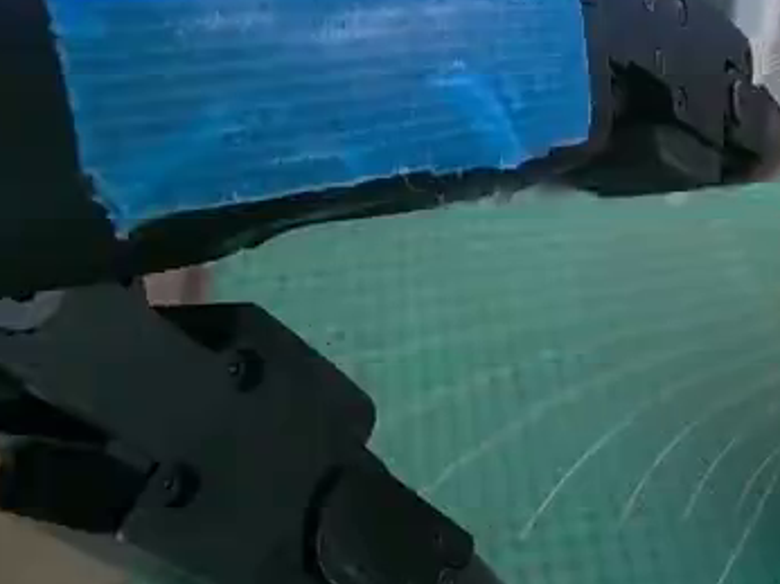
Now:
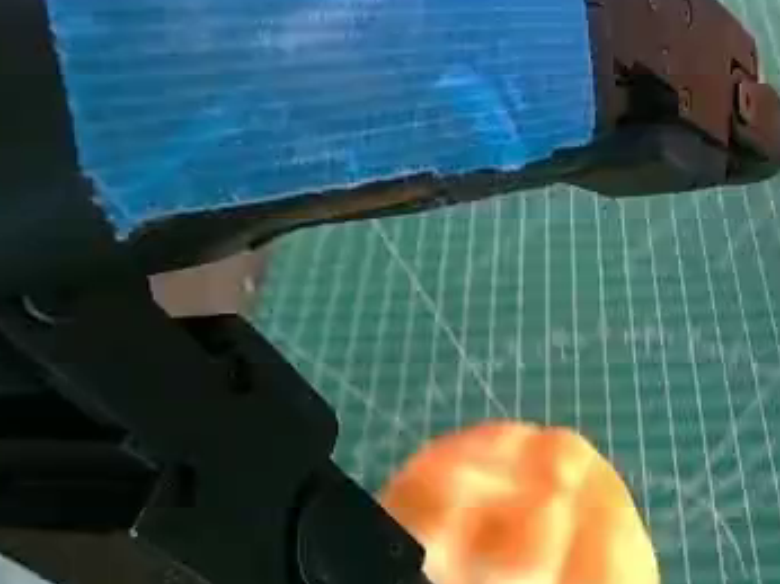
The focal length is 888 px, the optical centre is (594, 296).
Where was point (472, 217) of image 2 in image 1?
hidden
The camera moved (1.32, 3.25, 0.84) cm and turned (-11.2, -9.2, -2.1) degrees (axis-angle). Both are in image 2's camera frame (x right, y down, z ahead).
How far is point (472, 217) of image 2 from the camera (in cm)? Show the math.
In image 1: hidden, so can't triangulate
Depth by eye: about 34.6 cm
